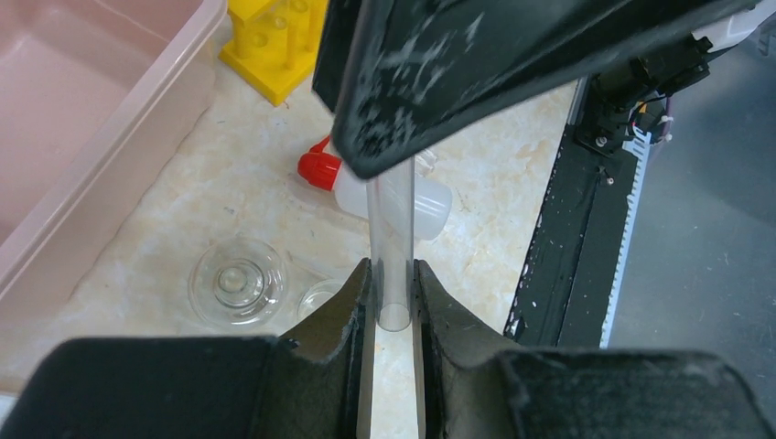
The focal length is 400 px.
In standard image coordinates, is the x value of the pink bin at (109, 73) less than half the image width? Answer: yes
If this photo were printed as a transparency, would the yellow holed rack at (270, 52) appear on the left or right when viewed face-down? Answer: right
